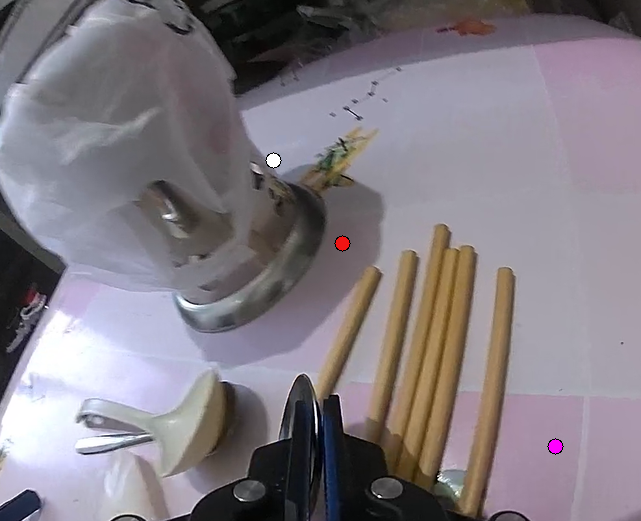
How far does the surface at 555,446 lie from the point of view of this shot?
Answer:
By my estimate, the surface at 555,446 is 104 millimetres from the camera.
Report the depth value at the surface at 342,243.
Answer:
Along the camera's viewing axis, the surface at 342,243 is 215 millimetres out.
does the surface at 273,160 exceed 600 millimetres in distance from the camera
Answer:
no
